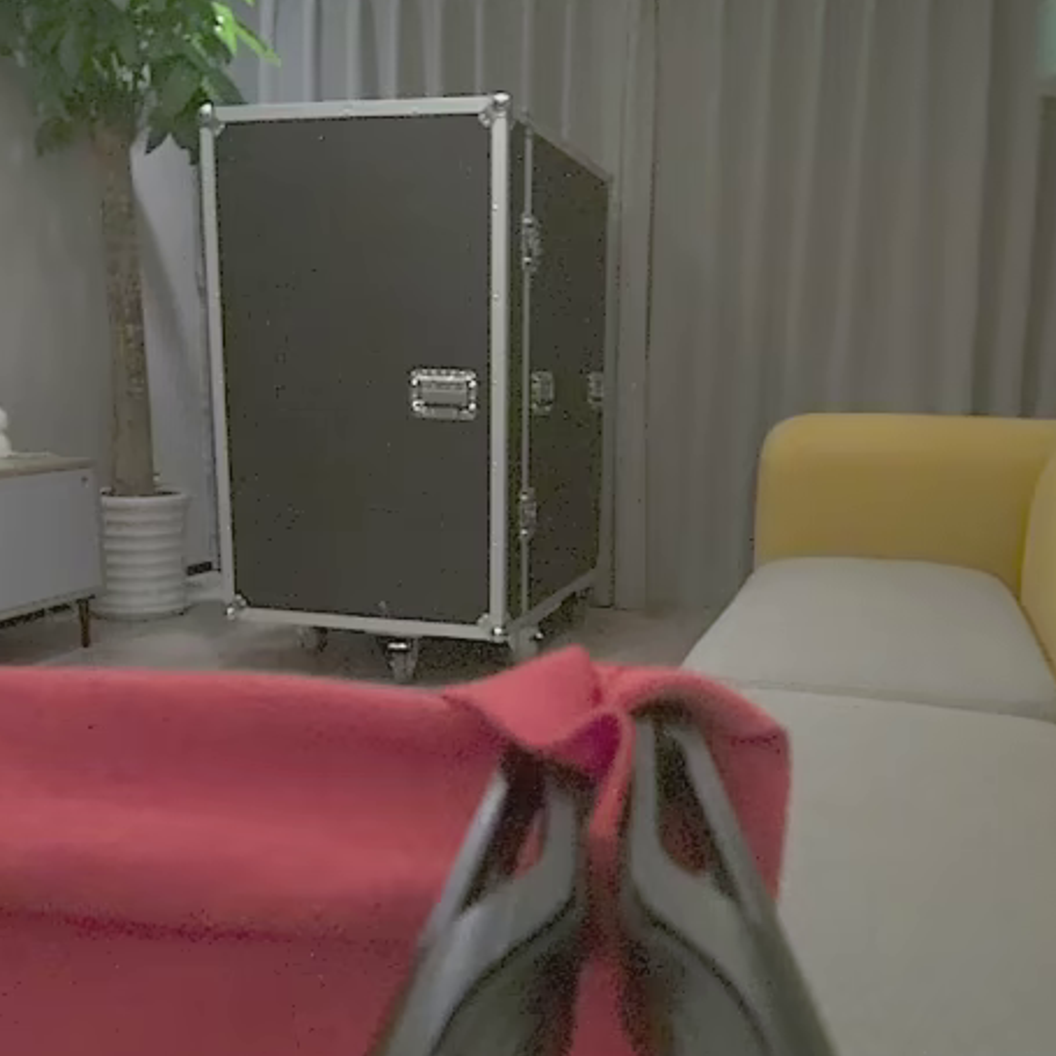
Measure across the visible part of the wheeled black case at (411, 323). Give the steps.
Real size ~ 117.7 cm
Opposite edges: (402, 101), (424, 635)
Size in pixels = sqrt((424 - 402)**2 + (635 - 101)**2) = 534 px
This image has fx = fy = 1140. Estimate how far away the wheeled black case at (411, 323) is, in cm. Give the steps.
Distance from the camera = focal length * real size / size in pixels = 1140 * 117.7 / 534 = 251.3 cm
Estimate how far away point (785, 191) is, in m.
3.395
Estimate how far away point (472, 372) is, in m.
2.543
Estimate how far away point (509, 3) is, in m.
3.495
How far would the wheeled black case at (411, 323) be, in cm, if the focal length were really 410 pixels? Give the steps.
Distance from the camera = focal length * real size / size in pixels = 410 * 117.7 / 534 = 90.4 cm
